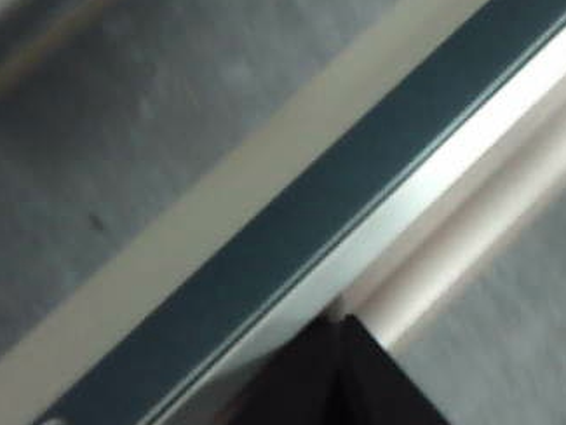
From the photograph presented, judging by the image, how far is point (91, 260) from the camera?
0.920 ft

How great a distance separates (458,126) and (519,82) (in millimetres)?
11

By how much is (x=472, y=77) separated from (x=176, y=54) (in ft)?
0.607

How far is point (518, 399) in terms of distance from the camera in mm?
301

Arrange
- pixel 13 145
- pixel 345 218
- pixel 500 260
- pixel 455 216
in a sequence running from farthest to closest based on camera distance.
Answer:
pixel 500 260, pixel 13 145, pixel 455 216, pixel 345 218

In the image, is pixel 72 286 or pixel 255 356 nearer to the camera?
pixel 255 356

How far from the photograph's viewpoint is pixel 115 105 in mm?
281

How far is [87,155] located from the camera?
280 mm

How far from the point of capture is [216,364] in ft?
0.363

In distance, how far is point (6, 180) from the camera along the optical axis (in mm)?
277

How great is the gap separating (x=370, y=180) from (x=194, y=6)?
18.9 cm

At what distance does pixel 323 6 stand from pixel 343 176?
0.607ft

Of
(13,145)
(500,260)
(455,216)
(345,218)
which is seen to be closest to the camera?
(345,218)

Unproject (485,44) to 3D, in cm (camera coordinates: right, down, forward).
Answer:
(3.1, -2.5, 11.7)

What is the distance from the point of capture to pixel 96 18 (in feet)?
0.918

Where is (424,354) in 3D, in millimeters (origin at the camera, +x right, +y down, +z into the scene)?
(53, 53, 296)

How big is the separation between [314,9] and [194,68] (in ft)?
0.163

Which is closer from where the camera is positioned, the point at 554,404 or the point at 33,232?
the point at 33,232

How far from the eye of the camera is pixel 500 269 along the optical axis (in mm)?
300

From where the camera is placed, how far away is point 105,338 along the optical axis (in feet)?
0.419

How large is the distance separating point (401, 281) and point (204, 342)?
0.039 metres

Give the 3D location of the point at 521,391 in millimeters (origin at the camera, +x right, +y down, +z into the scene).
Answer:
(90, 68, 301)
